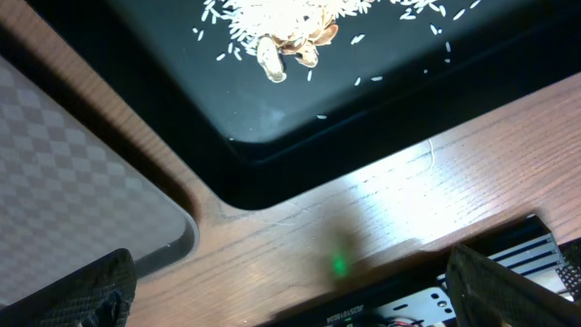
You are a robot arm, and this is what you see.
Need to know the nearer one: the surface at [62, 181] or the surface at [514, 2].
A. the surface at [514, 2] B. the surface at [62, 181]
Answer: A
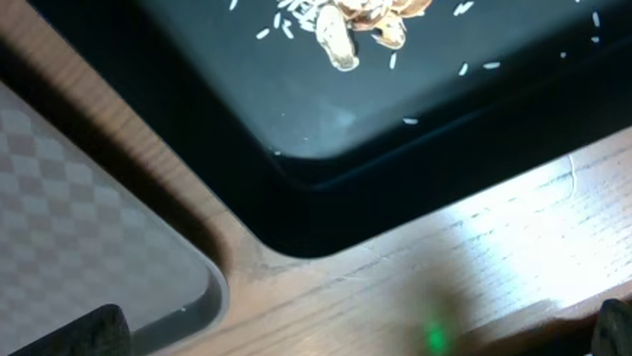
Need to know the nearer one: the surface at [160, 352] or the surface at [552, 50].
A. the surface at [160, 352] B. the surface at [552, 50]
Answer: B
